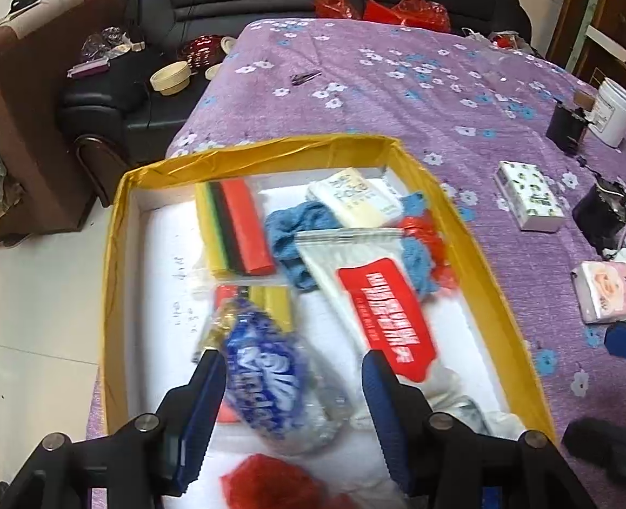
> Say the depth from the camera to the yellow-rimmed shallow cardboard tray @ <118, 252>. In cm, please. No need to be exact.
About 19 cm.
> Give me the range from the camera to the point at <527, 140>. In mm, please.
About 355 mm.
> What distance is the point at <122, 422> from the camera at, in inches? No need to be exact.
About 5 in.
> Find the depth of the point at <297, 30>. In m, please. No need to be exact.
About 0.53 m.
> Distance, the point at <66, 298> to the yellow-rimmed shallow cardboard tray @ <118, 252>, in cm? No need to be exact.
About 120 cm.
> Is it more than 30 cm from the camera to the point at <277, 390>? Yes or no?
No.
